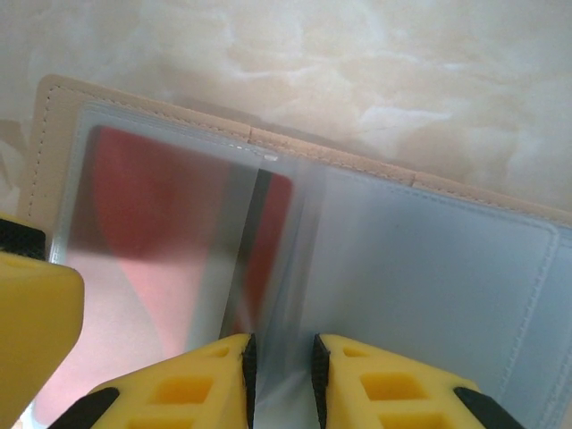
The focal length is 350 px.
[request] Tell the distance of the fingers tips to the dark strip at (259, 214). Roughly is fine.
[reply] Around 4 cm.
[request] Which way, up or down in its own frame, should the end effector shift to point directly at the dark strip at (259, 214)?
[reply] Up.
